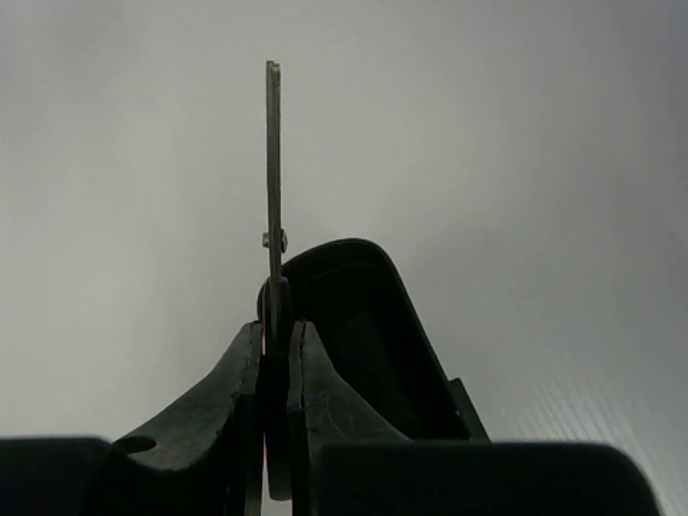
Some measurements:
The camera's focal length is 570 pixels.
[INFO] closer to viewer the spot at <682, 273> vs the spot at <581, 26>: The spot at <682, 273>
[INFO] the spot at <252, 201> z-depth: 0.326 m
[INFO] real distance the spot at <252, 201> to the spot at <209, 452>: 0.269 m
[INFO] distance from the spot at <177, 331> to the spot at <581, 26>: 0.281 m
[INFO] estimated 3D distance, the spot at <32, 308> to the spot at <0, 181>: 0.101 m
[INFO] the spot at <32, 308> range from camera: 0.331 m
